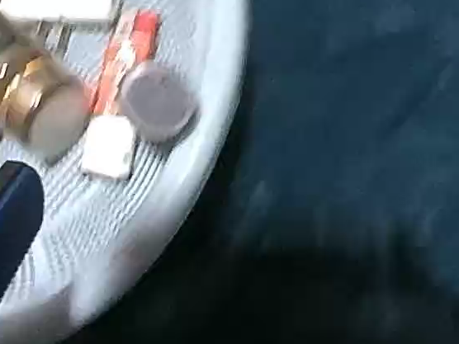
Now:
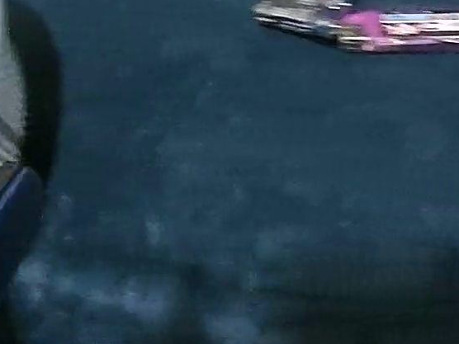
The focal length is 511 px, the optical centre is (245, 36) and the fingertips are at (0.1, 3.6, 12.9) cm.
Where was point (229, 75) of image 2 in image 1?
out of view
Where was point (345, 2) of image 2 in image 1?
out of view
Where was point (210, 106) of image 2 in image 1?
[447, 95]
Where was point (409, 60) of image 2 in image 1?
out of view
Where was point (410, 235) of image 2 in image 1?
out of view
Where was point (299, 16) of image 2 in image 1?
out of view
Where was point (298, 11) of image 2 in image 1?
out of view
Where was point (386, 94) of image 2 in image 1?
out of view
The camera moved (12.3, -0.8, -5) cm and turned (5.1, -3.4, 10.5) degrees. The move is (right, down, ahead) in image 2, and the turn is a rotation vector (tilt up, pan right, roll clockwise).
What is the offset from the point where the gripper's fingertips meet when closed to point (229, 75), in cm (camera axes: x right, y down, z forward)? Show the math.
In image 1: out of view, so can't triangulate
Depth: about 26.1 cm
Right of the camera = (x - centre x) * depth / focal length = (229 - 245) * 26.1 / 511 = -0.8 cm
Down from the camera = (y - centre y) * depth / focal length = (75 - 36) * 26.1 / 511 = 2.0 cm
From the fingertips = (right, down, depth) - fingertips = (-0.8, 2.0, 26.1) - (0.1, 3.6, 12.9) = (-0.9, -1.6, 13.2) cm
Would the fingertips close on that exact spot? no
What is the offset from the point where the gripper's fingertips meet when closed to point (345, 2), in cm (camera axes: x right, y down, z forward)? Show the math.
In image 1: out of view, so can't triangulate
Depth: about 25.1 cm
Right of the camera = (x - centre x) * depth / focal length = (345 - 245) * 25.1 / 511 = 4.9 cm
Down from the camera = (y - centre y) * depth / focal length = (2 - 36) * 25.1 / 511 = -1.7 cm
From the fingertips = (right, down, depth) - fingertips = (4.9, -1.7, 25.1) - (0.1, 3.6, 12.9) = (4.8, -5.3, 12.2) cm
Would the fingertips close on that exact spot? no
